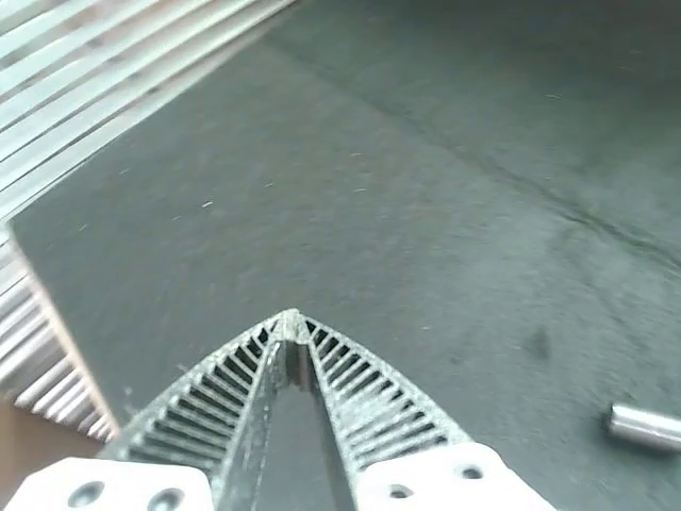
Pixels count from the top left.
ok so the spot at pixel (353, 39) and the sleeve located at (644, 425), which one is further away from the camera in this shot
the spot at pixel (353, 39)
Report the depth value at the spot at pixel (344, 48).
roughly 48.4 cm
Camera-wise, the spot at pixel (181, 212) or the spot at pixel (337, 23), which is closer?
the spot at pixel (181, 212)
